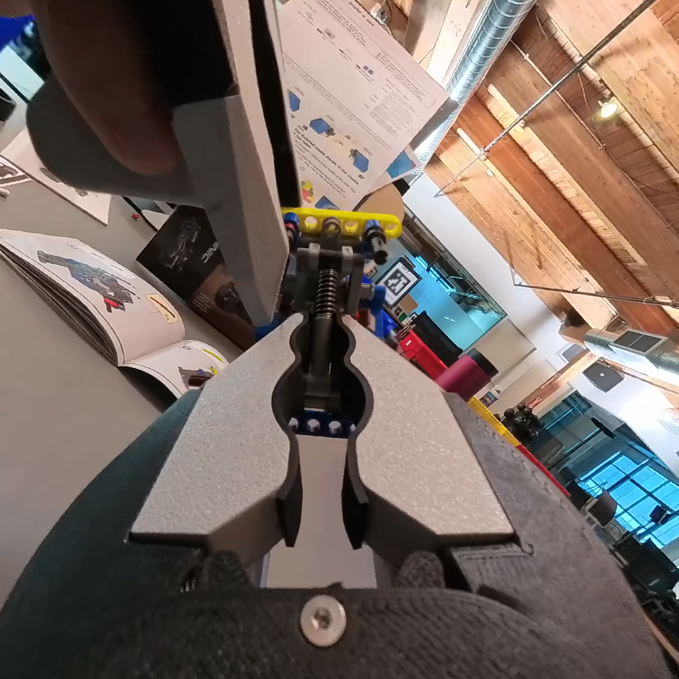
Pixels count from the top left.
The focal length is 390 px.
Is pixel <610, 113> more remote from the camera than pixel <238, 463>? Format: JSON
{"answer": true}
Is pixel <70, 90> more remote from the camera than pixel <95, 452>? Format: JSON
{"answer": false}
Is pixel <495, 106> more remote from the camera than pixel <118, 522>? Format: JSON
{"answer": true}
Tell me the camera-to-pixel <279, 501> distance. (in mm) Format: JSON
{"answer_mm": 68}
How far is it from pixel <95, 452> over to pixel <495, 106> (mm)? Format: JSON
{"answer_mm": 6011}
